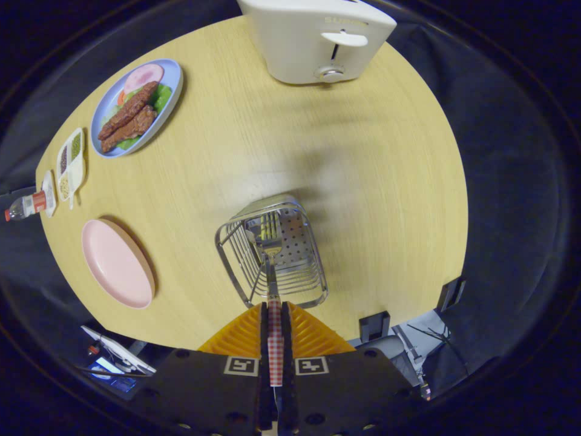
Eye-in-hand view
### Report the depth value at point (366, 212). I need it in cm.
23.8

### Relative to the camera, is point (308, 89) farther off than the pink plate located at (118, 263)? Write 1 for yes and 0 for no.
0

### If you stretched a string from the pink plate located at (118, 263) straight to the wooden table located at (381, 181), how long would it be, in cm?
47.4

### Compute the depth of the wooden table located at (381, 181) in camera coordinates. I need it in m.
0.227

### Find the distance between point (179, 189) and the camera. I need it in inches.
9.1

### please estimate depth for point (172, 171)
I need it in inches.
8.8

